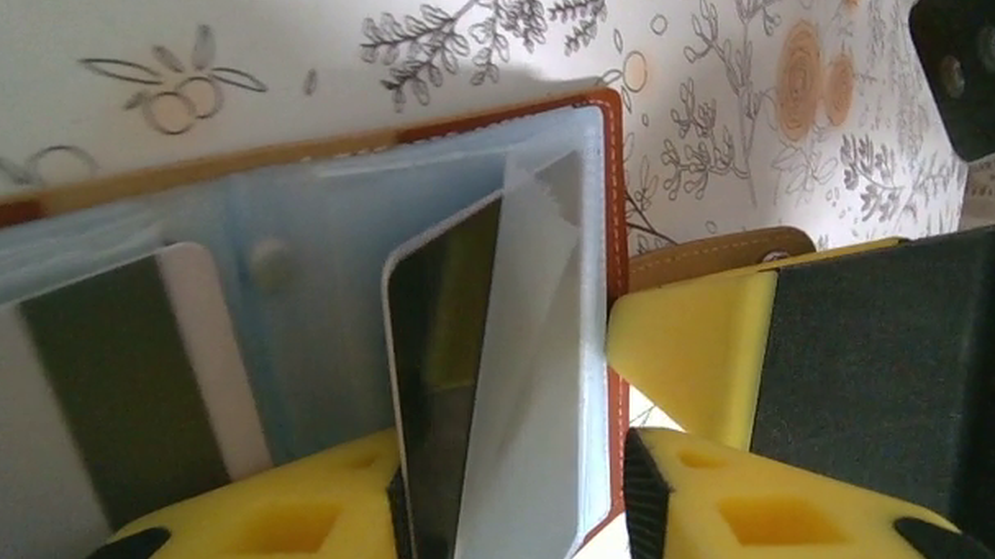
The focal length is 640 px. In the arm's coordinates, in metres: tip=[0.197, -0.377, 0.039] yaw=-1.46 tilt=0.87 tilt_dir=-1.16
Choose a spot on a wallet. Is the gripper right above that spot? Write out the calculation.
Wallet: at (261, 254)
Going straight down, the gripper lands at: (473, 428)
Offset right in the image ~ -0.027 m
Offset up in the image ~ 0.032 m
Image right, in the arm's axes = (cos(yaw), sin(yaw)) = (cos(-1.46), sin(-1.46)) = (0.111, -0.994)
Image up, in the arm's axes = (-sin(yaw), cos(yaw)) = (0.994, 0.111)
Move = offset right * image right + offset up * image up = -0.027 * (0.111, -0.994) + 0.032 * (0.994, 0.111) = (0.029, 0.030) m
Target = tip + move = (0.197, -0.377) + (0.029, 0.030) = (0.226, -0.347) m
Distance to move = sqrt(0.029**2 + 0.030**2) = 0.042 m
Lined up (within 0.02 m)? 0.042 >= 0.02, so no
